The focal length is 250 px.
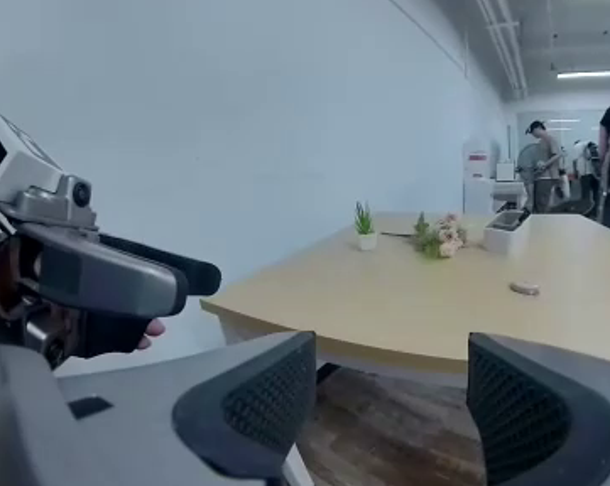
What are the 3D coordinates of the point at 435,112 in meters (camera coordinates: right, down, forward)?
(1.029, -1.092, 1.735)

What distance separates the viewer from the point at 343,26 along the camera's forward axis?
3.300ft

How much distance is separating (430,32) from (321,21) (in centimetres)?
142.9

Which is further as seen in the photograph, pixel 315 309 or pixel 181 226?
pixel 181 226

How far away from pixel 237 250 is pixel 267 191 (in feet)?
0.749

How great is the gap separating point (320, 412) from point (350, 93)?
1.472 metres

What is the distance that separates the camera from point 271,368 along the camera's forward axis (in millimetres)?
78

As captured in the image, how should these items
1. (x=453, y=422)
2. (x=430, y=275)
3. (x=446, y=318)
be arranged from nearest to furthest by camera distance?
(x=446, y=318), (x=430, y=275), (x=453, y=422)

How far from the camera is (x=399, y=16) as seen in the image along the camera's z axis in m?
1.275

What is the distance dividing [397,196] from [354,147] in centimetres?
49.5

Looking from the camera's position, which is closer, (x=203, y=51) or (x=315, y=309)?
(x=315, y=309)

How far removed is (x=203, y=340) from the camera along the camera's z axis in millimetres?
834

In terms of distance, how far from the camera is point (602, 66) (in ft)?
5.784

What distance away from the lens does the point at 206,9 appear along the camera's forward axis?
0.642 m

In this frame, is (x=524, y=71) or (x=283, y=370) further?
(x=524, y=71)

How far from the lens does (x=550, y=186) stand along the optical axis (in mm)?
2266

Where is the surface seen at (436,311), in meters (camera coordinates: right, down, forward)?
(0.194, 0.111, 0.350)

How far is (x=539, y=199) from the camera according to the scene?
2417mm

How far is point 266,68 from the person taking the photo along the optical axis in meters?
0.826

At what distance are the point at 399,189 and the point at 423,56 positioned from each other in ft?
3.910

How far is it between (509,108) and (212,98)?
200.07 inches

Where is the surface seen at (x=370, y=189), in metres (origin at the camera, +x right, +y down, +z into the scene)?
(0.339, -0.280, 1.290)

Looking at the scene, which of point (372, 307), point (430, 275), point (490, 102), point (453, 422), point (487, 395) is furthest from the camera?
point (490, 102)
